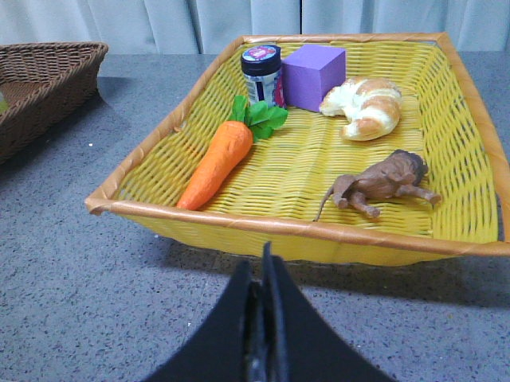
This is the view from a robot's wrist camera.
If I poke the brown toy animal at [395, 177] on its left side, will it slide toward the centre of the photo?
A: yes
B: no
B: no

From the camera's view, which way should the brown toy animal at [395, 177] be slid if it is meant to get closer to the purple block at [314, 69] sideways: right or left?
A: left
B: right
A: left

